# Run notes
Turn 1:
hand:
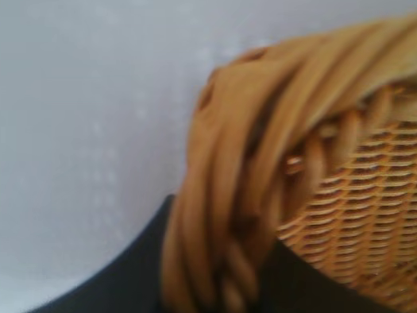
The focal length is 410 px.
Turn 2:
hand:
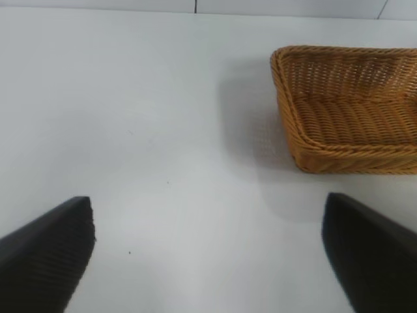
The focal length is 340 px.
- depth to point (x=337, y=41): 65.6 cm
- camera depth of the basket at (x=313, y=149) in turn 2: 36.8 cm
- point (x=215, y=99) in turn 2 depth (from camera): 52.9 cm
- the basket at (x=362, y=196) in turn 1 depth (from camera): 17.9 cm
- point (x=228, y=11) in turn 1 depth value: 16.0 cm
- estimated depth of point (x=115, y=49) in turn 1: 15.3 cm
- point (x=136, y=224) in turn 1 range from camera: 19.5 cm
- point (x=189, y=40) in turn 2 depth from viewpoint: 61.6 cm
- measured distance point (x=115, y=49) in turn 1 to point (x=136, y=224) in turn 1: 8.4 cm
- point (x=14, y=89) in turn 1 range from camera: 14.8 cm
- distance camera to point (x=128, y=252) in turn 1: 8.6 cm
